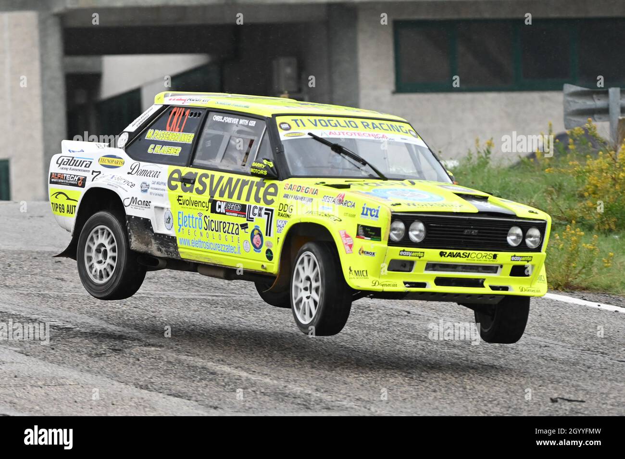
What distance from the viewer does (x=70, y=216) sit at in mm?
10414

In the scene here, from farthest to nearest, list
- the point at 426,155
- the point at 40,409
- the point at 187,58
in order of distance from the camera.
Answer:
the point at 187,58, the point at 426,155, the point at 40,409

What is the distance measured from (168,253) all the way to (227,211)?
2.79ft

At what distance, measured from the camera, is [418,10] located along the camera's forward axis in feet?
86.0

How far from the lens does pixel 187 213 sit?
932 centimetres

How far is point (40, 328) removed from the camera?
925 centimetres

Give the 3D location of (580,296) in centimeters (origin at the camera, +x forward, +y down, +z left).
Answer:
(1235, 74, -296)

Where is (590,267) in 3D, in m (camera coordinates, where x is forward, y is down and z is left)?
(13.08, 0.45, -3.26)

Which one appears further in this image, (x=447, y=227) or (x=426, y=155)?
(x=426, y=155)

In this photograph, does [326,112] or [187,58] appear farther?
[187,58]

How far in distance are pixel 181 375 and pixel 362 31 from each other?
19355mm

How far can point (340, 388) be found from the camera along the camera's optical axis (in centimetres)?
761

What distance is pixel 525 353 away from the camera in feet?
30.7

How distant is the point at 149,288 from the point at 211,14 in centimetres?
1564

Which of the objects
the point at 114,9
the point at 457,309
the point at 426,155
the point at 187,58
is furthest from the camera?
the point at 187,58

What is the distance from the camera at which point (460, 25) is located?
26.3m

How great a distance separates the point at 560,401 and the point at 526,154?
19173mm

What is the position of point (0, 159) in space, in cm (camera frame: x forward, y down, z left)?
(2688, -169, 751)

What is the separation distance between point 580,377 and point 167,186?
3.75 m

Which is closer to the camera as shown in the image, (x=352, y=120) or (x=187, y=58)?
(x=352, y=120)

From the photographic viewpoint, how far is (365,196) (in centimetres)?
807

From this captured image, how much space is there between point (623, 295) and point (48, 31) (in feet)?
57.8

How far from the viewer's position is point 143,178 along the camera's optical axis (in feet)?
32.1
